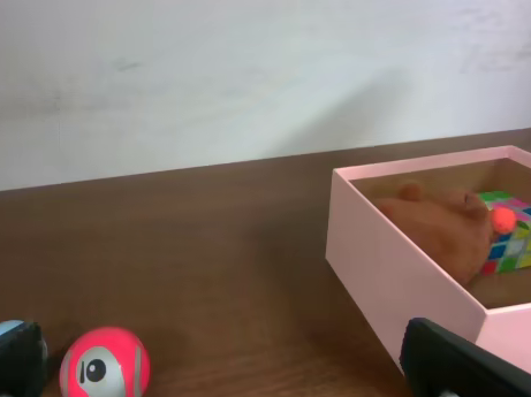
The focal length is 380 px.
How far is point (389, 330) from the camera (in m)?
0.285
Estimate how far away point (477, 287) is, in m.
0.337
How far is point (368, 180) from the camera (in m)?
0.345
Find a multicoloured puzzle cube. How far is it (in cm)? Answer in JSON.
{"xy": [515, 249], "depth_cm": 33.8}
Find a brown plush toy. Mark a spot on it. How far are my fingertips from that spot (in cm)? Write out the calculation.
Where the fingertips would meet: at (225, 340), depth ~ 9.5 cm
Brown plush toy: at (442, 219), depth ~ 29.8 cm
Ahead = object depth - fingertip depth = 29.8 - 9.5 = 20.3 cm
Right of the fingertips ~ 17.2 cm
Down from the fingertips ~ -2.5 cm
Total distance = sqrt(ahead**2 + right**2 + down**2) = sqrt(20.3**2 + 17.2**2 + (-2.5)**2) = 26.7 cm
